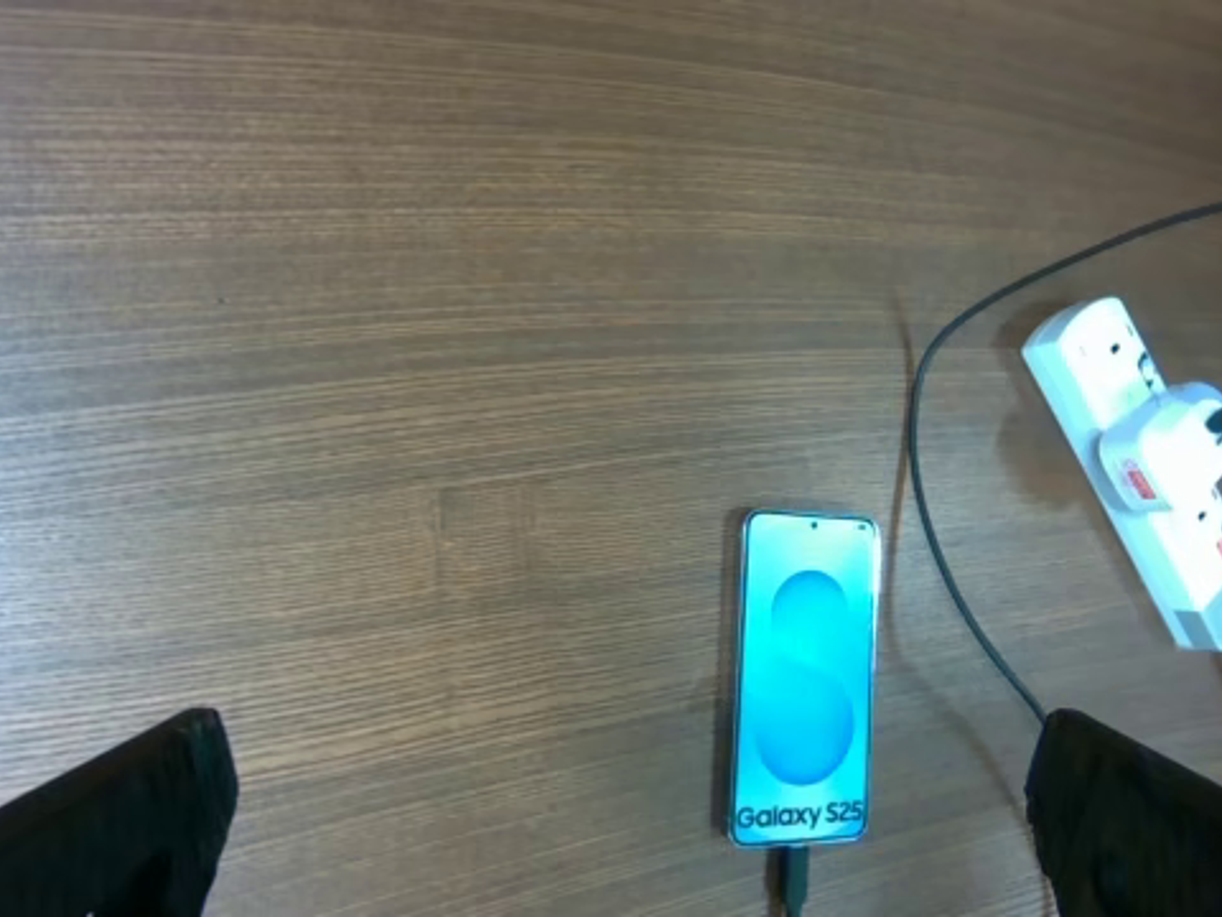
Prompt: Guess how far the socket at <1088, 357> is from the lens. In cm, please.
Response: 42.2cm

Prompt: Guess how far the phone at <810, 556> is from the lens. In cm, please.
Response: 37.1cm

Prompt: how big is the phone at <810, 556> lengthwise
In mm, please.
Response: 143mm

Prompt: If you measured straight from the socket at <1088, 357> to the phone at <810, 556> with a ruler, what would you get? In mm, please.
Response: 188mm

